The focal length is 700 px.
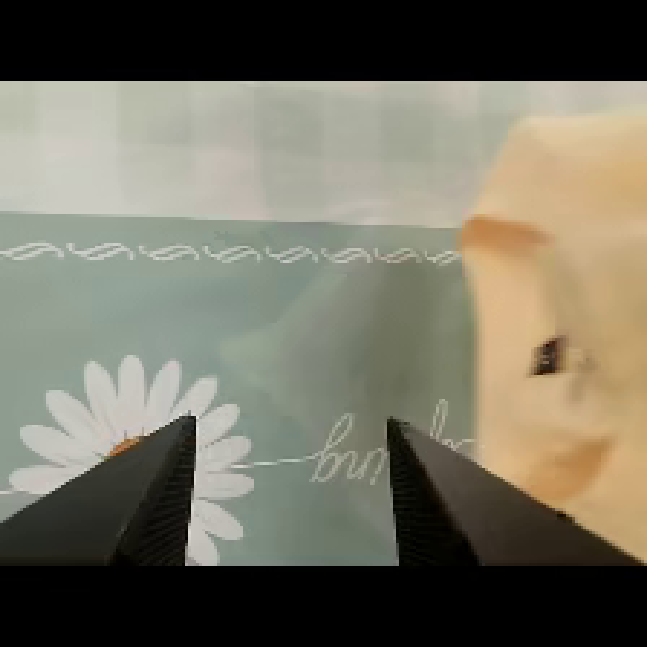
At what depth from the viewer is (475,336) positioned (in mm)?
435

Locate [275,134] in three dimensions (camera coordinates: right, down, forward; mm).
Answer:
(-15, -113, 392)

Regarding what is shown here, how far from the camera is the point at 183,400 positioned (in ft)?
1.165

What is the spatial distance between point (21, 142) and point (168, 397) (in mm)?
143

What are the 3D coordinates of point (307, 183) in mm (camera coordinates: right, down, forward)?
(3, -87, 398)

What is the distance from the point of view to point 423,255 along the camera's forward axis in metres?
0.425

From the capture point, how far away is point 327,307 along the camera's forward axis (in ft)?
1.297

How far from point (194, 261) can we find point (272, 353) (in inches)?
2.55

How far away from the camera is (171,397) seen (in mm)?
353

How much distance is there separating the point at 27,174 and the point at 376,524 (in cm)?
26.1

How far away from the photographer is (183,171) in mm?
368

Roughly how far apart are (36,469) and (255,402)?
113 millimetres

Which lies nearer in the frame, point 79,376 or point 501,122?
point 79,376

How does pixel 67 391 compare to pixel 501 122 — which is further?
pixel 501 122

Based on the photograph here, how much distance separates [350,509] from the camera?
387mm

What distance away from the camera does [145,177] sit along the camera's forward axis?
360 millimetres

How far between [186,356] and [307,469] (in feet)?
0.298

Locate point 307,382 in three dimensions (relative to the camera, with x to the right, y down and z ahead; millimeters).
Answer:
(3, 27, 385)

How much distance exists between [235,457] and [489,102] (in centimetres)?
28.6

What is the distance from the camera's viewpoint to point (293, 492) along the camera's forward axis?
1.229ft
